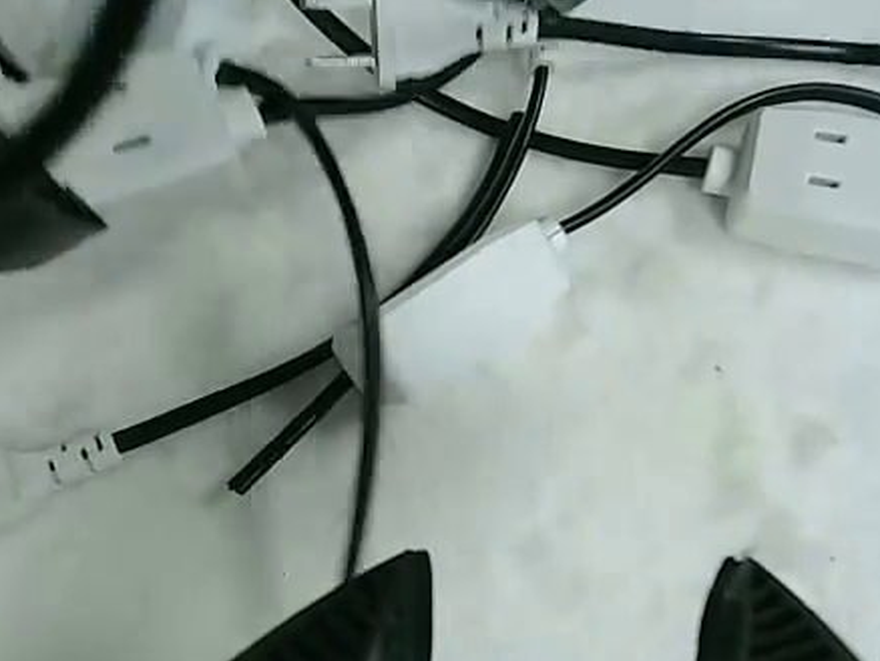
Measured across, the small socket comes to 24 mm.
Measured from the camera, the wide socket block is 207 mm away.
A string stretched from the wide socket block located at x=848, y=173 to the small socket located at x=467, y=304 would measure 94 mm.
